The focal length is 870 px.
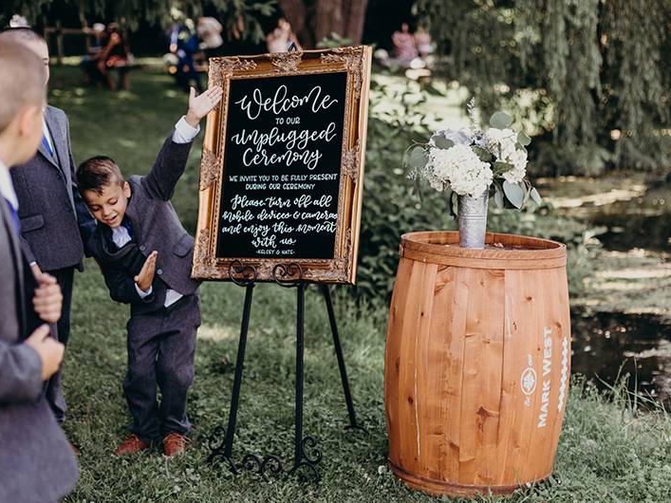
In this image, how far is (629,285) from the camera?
7.78m

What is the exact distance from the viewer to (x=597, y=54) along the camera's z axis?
8329 mm

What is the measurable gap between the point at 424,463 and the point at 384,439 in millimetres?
591

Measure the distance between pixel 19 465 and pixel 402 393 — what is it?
1947 millimetres

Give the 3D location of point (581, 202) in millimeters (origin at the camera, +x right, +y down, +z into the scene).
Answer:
(3331, -662, 11788)

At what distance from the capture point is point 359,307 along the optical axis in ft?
22.3

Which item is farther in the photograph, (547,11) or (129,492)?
(547,11)

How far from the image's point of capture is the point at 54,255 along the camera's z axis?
150 inches

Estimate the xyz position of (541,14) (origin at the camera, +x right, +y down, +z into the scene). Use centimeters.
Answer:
(196, -225, 828)

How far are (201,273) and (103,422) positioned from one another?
1054mm

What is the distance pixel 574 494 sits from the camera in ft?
11.9

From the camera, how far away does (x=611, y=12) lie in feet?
27.6

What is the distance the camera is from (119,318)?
642 cm

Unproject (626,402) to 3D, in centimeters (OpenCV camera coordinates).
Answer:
(171, 89, 512)

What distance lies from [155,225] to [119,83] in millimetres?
17468

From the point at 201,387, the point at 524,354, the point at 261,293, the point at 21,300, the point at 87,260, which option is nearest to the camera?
the point at 21,300

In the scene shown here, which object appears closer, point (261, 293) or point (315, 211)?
point (315, 211)

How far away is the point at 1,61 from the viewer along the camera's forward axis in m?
1.97

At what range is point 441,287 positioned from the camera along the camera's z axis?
3542mm

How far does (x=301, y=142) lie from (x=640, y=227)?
7.29 metres

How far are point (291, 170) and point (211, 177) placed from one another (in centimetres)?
40

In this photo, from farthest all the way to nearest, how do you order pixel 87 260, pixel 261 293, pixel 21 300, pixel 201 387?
pixel 87 260 → pixel 261 293 → pixel 201 387 → pixel 21 300

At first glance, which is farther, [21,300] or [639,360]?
[639,360]
